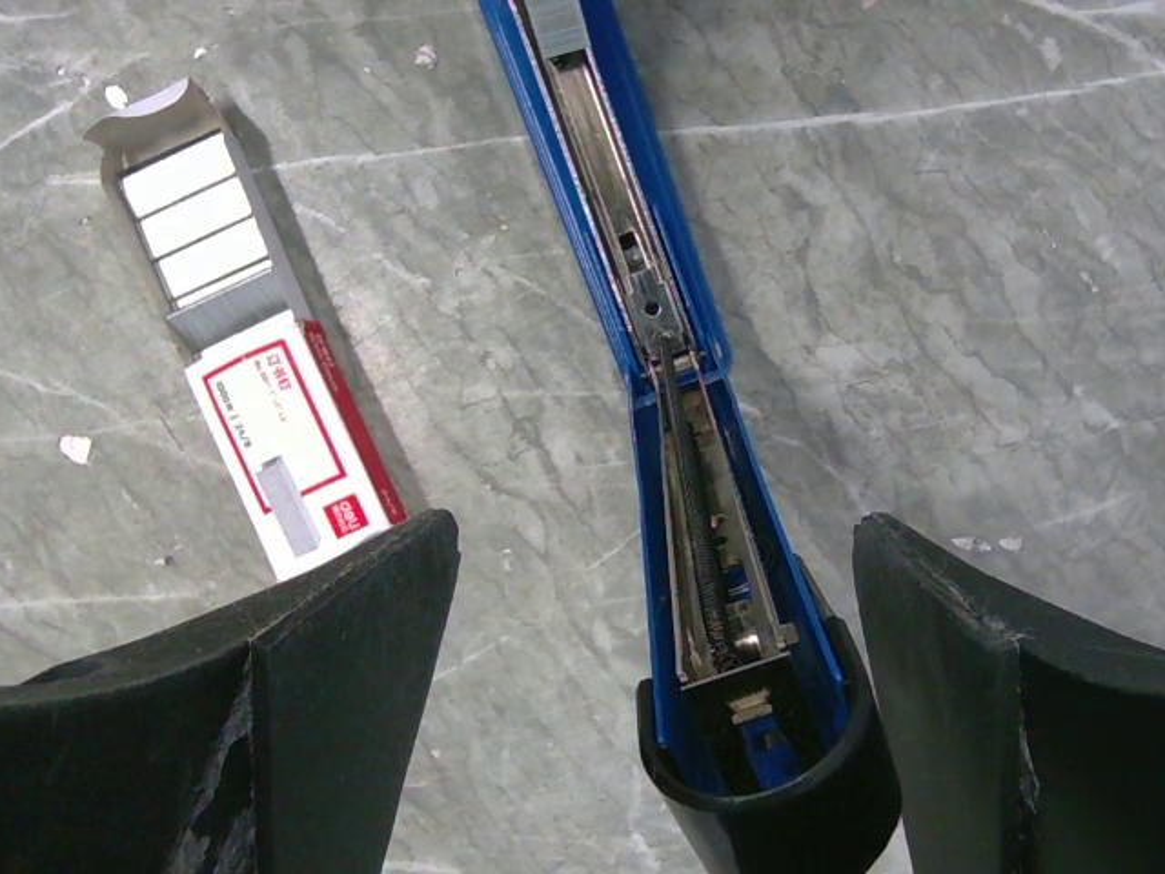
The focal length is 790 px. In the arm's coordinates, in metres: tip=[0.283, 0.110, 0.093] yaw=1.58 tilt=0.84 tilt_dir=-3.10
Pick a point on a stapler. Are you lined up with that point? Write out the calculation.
Stapler: at (754, 729)
Spot straight below the gripper: (675, 487)
Error right in the picture ≈ 0.017 m
Error up in the picture ≈ -0.018 m
Picture right, in the arm's axes = (cos(yaw), sin(yaw)) = (cos(1.58), sin(1.58)) = (-0.009, 1.000)
Picture up, in the arm's axes = (-sin(yaw), cos(yaw)) = (-1.000, -0.009)
Move = error right · picture right + error up · picture up = 0.017 · (-0.009, 1.000) + (-0.018) · (-1.000, -0.009) = (0.018, 0.017) m
Target = tip + move = (0.283, 0.110) + (0.018, 0.017) = (0.301, 0.127) m
Distance to move = √(0.018² + 0.017²) = 0.025 m
Lined up (within 0.02 m)? 0.025 ≥ 0.02, so no
